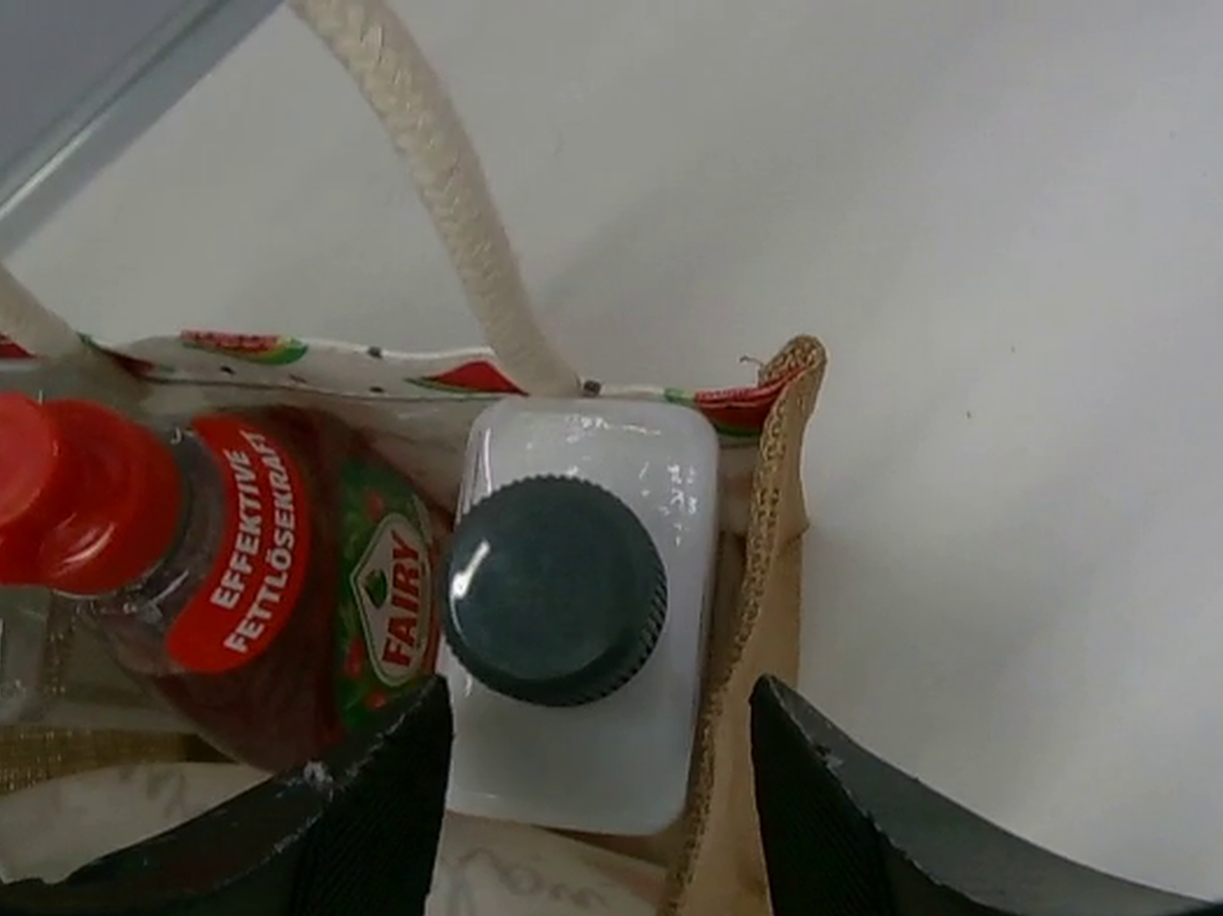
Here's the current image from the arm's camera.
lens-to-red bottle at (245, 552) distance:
17 centimetres.
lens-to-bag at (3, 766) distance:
22 centimetres.
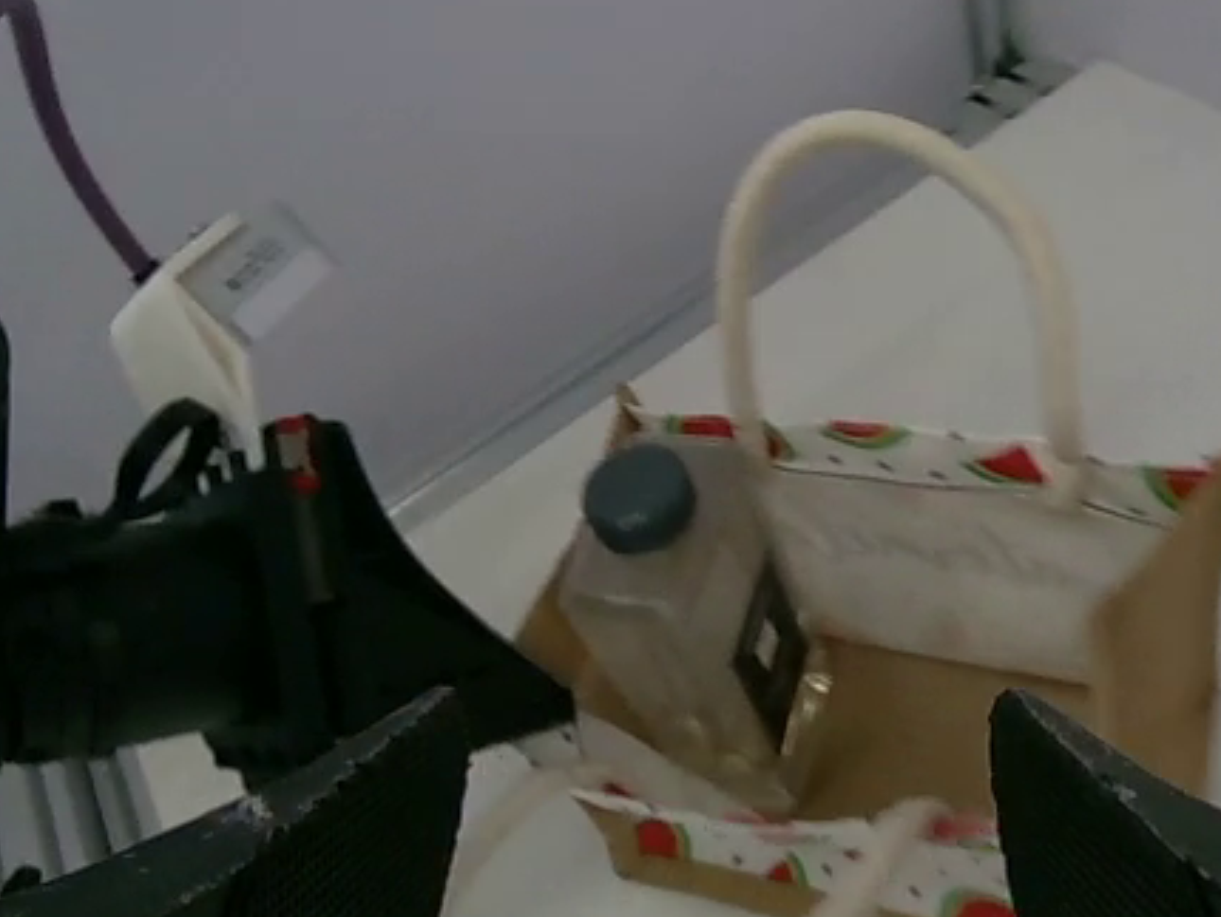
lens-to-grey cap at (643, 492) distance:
35 centimetres.
